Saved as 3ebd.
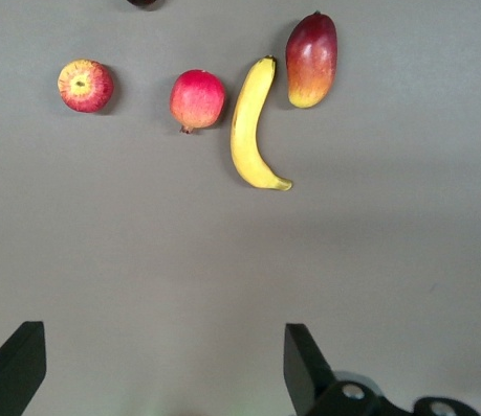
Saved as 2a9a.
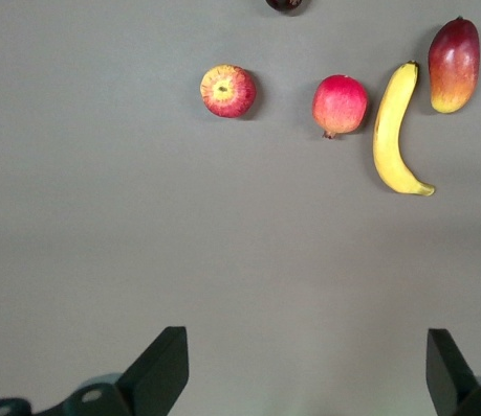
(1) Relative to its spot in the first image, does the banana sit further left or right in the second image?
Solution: Right.
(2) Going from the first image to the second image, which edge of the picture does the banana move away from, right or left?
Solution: Left.
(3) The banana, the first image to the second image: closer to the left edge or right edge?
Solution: Right edge.
